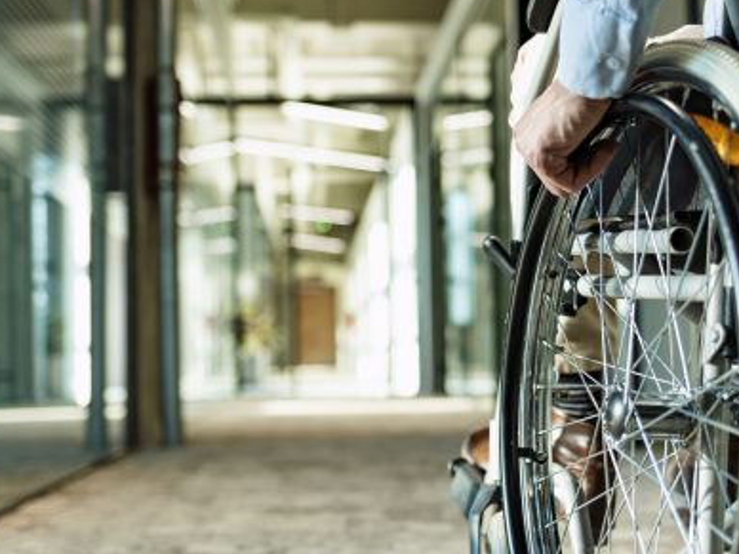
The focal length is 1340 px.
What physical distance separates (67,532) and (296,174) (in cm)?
1472

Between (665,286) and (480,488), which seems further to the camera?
(480,488)

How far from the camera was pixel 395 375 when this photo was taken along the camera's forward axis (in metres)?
12.7

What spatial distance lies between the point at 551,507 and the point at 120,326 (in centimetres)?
430

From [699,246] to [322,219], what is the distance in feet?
72.0

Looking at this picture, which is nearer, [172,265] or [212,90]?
[172,265]

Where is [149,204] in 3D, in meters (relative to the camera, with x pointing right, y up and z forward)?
(-0.88, 0.29, 5.44)

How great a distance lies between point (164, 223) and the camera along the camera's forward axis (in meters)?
5.52

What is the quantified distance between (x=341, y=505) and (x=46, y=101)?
1.51 m

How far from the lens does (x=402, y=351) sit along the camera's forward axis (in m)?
12.5

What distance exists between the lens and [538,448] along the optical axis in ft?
4.17

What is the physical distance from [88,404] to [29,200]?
1.09 m

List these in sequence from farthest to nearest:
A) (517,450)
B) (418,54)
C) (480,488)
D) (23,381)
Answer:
(418,54) → (23,381) → (480,488) → (517,450)

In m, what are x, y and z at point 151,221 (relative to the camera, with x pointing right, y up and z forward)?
(-0.88, 0.22, 5.46)

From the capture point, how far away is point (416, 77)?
13.0m

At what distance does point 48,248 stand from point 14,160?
550 mm

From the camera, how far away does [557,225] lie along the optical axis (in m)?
1.22

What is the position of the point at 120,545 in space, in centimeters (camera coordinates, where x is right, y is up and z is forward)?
(-49, -53, 265)

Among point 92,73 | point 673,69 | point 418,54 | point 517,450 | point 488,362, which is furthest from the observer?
point 418,54

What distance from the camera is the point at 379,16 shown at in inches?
425

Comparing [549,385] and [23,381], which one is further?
[23,381]

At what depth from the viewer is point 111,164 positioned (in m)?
5.01

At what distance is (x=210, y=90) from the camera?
12794 mm
